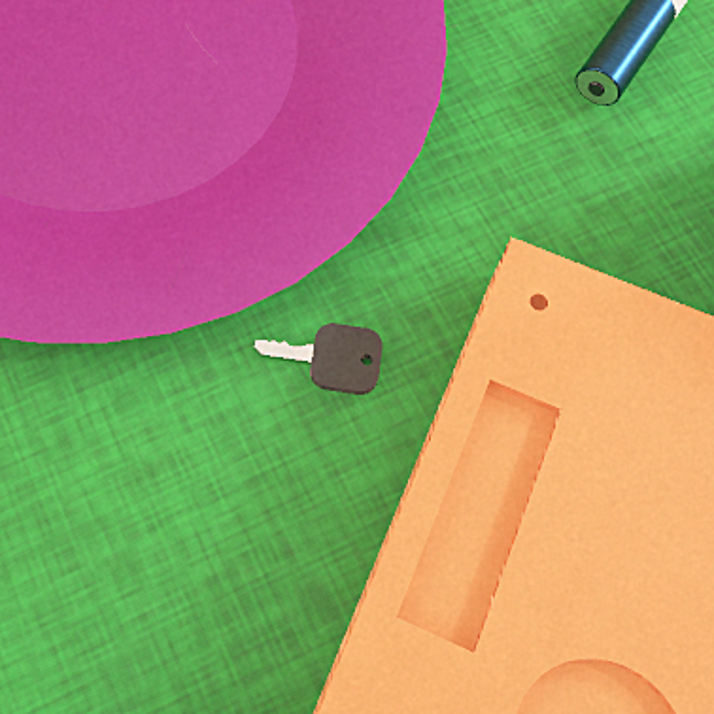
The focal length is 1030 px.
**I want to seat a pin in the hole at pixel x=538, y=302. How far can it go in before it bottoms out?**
0.4 cm

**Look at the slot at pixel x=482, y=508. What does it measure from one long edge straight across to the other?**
2.3 cm

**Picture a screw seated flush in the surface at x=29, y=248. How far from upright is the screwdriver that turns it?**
13 degrees

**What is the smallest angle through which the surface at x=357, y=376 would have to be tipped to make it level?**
0 degrees

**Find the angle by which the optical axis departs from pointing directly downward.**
22 degrees

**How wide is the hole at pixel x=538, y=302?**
0.6 cm

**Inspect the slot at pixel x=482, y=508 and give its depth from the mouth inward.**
0.4 cm

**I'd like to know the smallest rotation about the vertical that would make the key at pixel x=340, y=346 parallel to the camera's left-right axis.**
7 degrees

